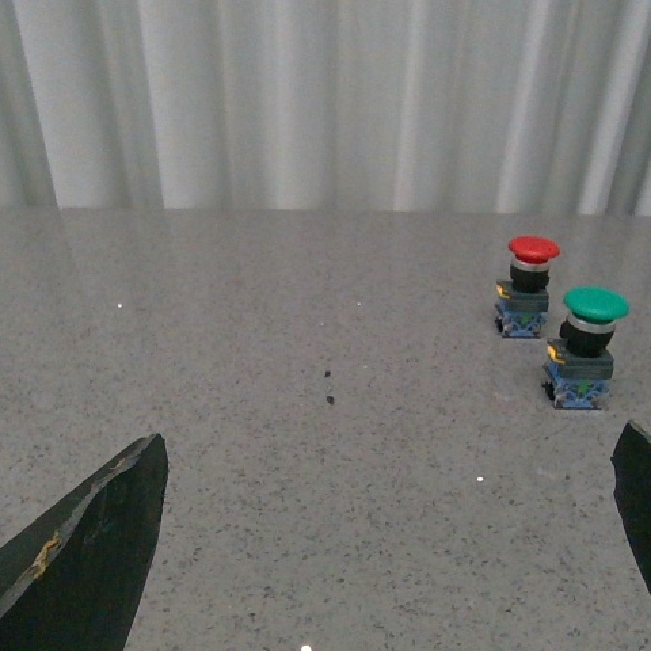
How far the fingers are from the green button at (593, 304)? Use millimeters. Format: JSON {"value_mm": 274}
